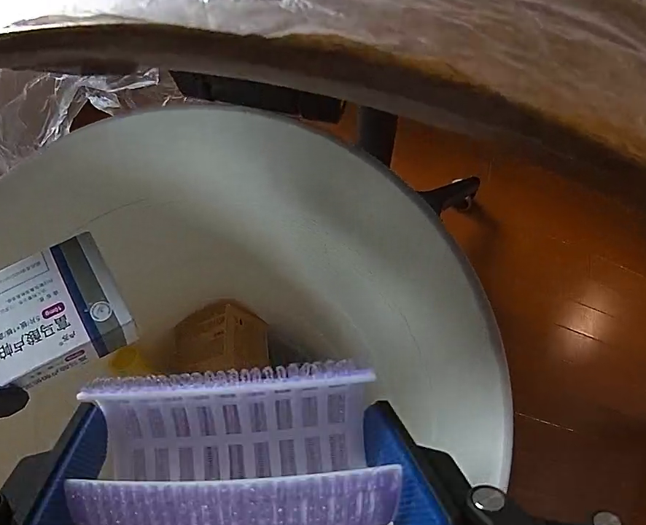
**Question:** What is the true 3D distance from the bin near (442, 322) to the purple ribbed plastic tray near (238, 439) in meters?
**Answer:** roughly 0.097 m

**Question:** Estimate how far the brown carton near (223, 337) lies from point (388, 28) in the physical scene. Use meters.
**Answer:** roughly 0.267 m

**Question:** Can you tell how far point (198, 45) is from the camera in meters?
**Answer:** roughly 0.073 m

**Question:** how far away is the brown carton near (223, 337) from the camera in this shot
Use meters.
**Answer:** roughly 0.305 m

**Question:** Which object, the purple ribbed plastic tray near (238, 439) or the bin near (442, 322), has more distance to the camera?
**Answer:** the bin

**Question:** Tell me the distance from the viewpoint to point (388, 28). Use meters.
**Answer:** roughly 0.068 m

**Question:** From the camera's point of view, is point (611, 310) or point (183, 115) farther away?
**Answer:** point (611, 310)

**Question:** distance camera point (382, 150)
Use meters.
**Answer:** roughly 0.668 m

